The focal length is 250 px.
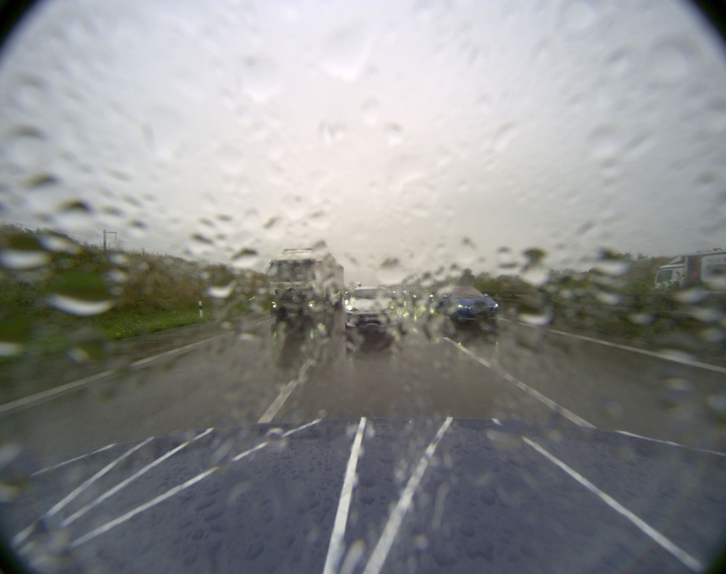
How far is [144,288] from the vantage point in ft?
50.9

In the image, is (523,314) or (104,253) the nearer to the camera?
(523,314)

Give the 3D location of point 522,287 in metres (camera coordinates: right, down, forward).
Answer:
(32.13, -0.41, 51.74)

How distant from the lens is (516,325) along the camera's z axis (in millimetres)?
10047

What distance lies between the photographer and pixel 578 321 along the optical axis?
854 cm

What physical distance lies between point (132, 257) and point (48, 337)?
1090 centimetres

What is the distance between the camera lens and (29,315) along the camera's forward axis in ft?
32.1

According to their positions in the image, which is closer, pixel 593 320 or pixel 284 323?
pixel 593 320

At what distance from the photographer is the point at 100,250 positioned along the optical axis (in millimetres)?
16515

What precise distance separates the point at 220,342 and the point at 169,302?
11.2 m

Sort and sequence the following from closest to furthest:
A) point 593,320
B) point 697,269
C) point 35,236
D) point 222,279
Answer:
point 593,320
point 35,236
point 697,269
point 222,279

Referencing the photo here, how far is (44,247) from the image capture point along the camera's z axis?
13569mm

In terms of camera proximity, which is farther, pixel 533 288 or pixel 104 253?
pixel 533 288

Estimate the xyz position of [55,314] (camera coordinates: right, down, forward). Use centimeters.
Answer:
(-1279, 104, 1055)

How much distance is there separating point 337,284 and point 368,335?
13.7m

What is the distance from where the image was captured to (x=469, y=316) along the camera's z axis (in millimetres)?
9849

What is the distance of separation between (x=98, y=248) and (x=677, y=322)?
89.4ft

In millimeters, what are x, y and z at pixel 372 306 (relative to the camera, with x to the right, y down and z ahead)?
(286, 598, 9070)

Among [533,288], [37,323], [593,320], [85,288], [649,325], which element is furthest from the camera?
[533,288]

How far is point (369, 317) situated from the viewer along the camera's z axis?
8.21m

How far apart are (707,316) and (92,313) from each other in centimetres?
2251

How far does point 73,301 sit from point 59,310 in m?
0.57

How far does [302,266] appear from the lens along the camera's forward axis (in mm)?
12984
